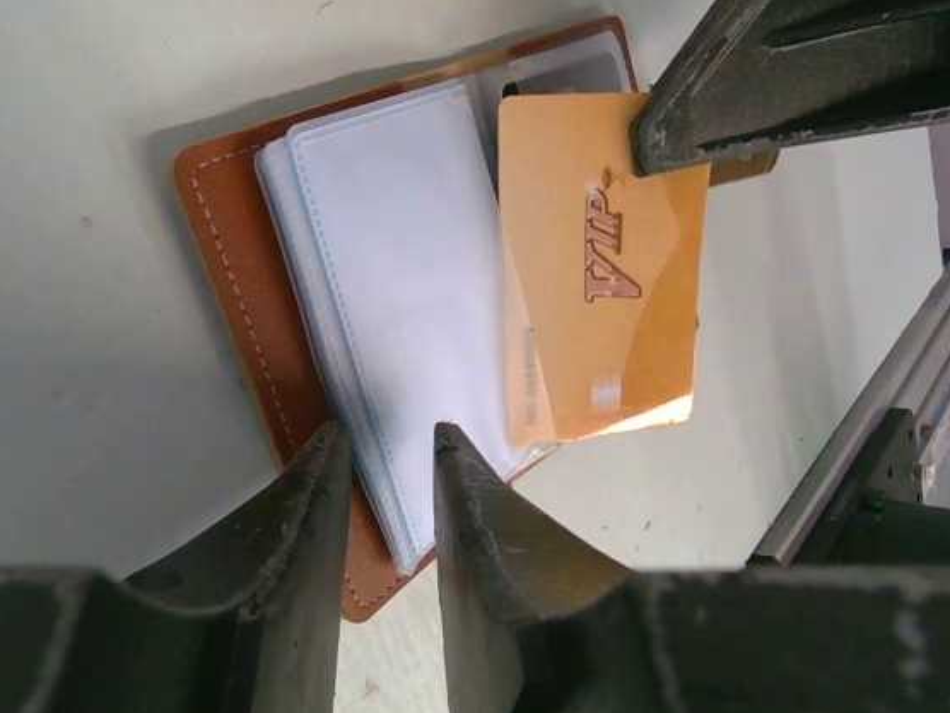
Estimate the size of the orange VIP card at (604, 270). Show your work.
True size ≈ 8.5 cm
Edge pixels: (604, 94), (604, 433)
Size in the image = 433 − 94 = 339 px
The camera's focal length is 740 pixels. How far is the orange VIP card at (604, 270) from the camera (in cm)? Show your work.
Distance from the camera = focal length × true size ÷ size in the image = 740 × 8.5 ÷ 339 = 18.6 cm
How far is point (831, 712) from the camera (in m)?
0.03
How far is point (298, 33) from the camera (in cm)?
15.0
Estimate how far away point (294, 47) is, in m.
0.15
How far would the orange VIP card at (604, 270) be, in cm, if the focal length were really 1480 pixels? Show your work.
Distance from the camera = focal length × true size ÷ size in the image = 1480 × 8.5 ÷ 339 = 37.1 cm
